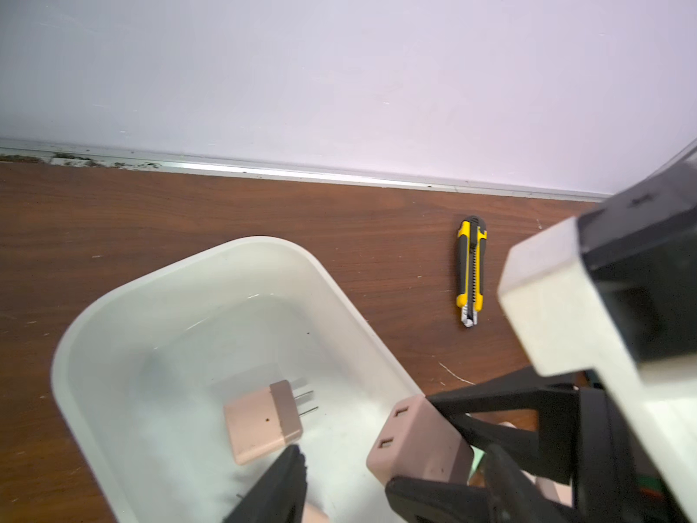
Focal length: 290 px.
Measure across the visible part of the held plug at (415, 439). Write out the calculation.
Real size ~ 4.7 cm
Edge pixels: (376, 441), (463, 438)
Size in pixels = sqrt((463 - 376)**2 + (441 - 438)**2) = 87 px
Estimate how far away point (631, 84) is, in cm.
41.7
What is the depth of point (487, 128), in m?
0.419
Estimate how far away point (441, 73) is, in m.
0.336
